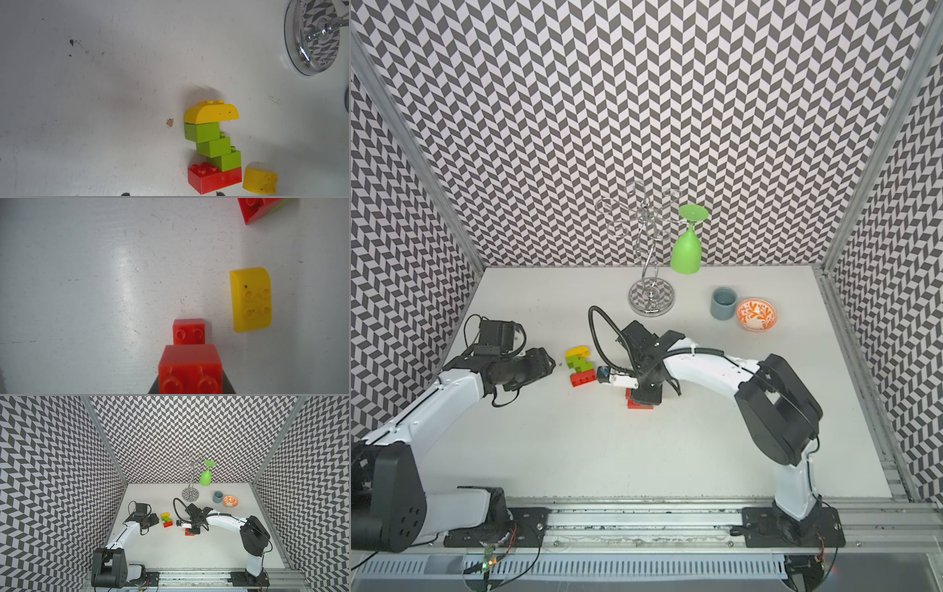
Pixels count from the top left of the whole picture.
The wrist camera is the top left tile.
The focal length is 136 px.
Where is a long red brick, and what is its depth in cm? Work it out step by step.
Position in the image: (214, 180)
Endpoints: (188, 181), (242, 169)
Apparent size = sqrt((242 - 188)^2 + (181 - 169)^2) = 55 px
Physical size ≈ 7.1 cm
Distance = focal length * physical size / apparent size = 136 * 7.1 / 55 = 17.6 cm
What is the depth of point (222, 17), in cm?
21.0
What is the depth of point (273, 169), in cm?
25.1
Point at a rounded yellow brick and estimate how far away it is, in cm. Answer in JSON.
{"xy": [211, 113], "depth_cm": 16.4}
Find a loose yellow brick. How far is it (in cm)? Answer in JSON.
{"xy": [260, 181], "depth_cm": 21.4}
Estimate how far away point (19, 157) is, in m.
0.127
